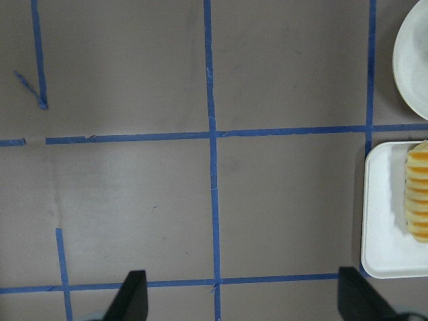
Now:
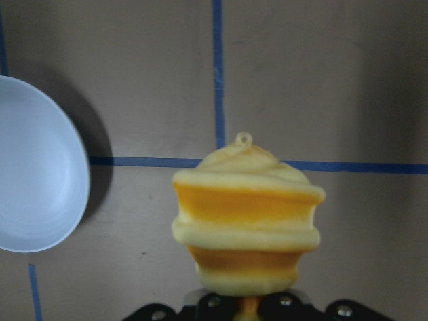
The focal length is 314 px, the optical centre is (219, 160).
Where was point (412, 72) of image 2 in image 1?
[330, 69]
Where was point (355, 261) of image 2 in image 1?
[305, 195]
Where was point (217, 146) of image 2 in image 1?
[209, 122]
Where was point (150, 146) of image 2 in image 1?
[160, 125]
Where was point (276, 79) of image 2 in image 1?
[248, 74]
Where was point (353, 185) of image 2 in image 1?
[300, 143]
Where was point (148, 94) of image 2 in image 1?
[159, 87]
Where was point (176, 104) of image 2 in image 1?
[179, 93]
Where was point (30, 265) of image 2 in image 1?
[57, 228]
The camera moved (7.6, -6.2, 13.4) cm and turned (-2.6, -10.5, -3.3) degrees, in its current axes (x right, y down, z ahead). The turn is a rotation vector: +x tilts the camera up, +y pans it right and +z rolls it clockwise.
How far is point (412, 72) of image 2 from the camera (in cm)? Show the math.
Match in image 1: (330, 69)
Lens distortion: small
Corrected for the turn = (330, 69) rotated by (2.6, 10.5, 3.3) degrees = (409, 53)
Shift in y = 53 - 72 = -19 px
Pixels from centre = 53 - 160 = -107 px
Depth = (focal length * move down - pixels from centre * move ahead) / shift = (314 * (-6.2) - (-107) * 13.4) / (-19) = (-1946.8 - (-1433.8)) / (-19) = -513 / (-19) = 27.0 cm
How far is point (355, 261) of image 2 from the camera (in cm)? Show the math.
Match in image 1: (305, 195)
Lens distortion: small
Corrected for the turn = (305, 195) rotated by (2.6, 10.5, 3.3) degrees = (368, 189)
Shift in y = 189 - 261 = -72 px
Pixels from centre = 189 - 160 = 29 px
Depth = (focal length * move down - pixels from centre * move ahead) / shift = (314 * (-6.2) - 29 * 13.4) / (-72) = (-1946.8 - 388.6) / (-72) = -2335.4 / (-72) = 32.4 cm
